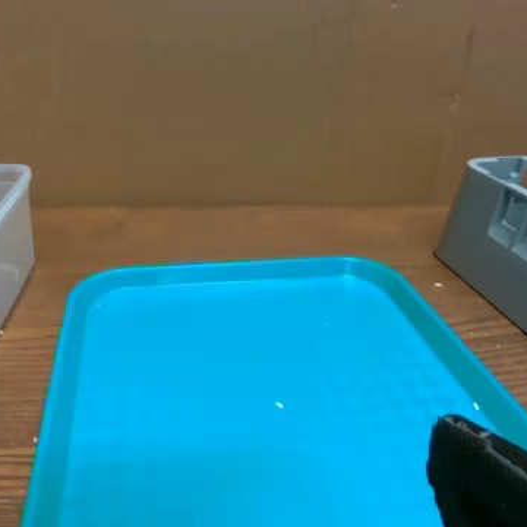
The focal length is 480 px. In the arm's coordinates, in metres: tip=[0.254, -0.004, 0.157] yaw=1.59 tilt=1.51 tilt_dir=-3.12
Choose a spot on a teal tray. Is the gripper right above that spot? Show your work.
Teal tray: at (259, 378)
Going straight down, the gripper lands: below the image
Error right in the image: about 0.044 m
Error up in the image: about 0.193 m
Image right, in the arm's axes = (cos(yaw), sin(yaw)) = (cos(1.59), sin(1.59)) = (-0.019, 1.000)
Image up, in the arm's axes = (-sin(yaw), cos(yaw)) = (-1.000, -0.019)
Move = error right * image right + error up * image up = 0.044 * (-0.019, 1.000) + 0.193 * (-1.000, -0.019) = (-0.194, 0.040) m
Goal = tip + move = (0.254, -0.004) + (-0.194, 0.040) = (0.060, 0.036) m
Distance to move = sqrt((-0.194)^2 + 0.040^2) = 0.198 m
Lined up (within 0.02 m)? 0.198 >= 0.02, so no
